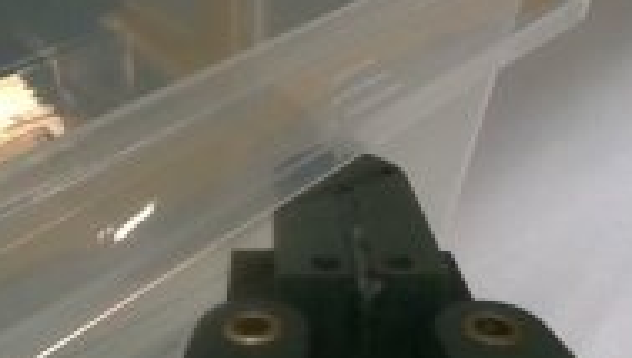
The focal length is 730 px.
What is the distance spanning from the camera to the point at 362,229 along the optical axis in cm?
9.0

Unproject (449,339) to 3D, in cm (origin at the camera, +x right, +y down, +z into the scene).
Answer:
(1.3, 1.5, 7.2)

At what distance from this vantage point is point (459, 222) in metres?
0.213

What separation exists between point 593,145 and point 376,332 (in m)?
0.189

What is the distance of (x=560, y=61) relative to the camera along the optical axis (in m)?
0.286

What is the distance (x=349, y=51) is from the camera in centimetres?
8.5

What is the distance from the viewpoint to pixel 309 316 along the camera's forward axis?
3.20 inches

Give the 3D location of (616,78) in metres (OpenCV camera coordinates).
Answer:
(0.113, -0.038, 0.281)

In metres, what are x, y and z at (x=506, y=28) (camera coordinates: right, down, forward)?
(0.028, -0.022, 0.108)

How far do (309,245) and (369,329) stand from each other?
0.042 ft

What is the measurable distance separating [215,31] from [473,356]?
14.4 cm

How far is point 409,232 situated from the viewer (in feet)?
0.293

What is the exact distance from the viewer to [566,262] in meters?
0.206

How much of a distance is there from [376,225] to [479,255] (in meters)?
0.120

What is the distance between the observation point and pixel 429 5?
0.301 ft

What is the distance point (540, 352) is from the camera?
70mm
